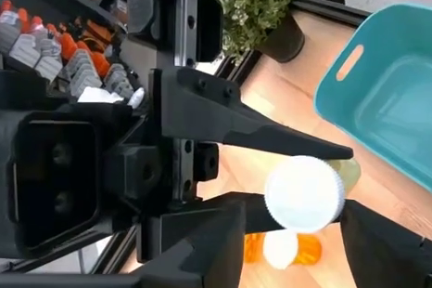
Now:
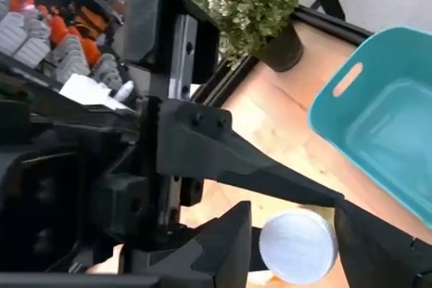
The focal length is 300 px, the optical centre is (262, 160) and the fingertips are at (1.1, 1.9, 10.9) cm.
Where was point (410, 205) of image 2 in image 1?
[420, 179]
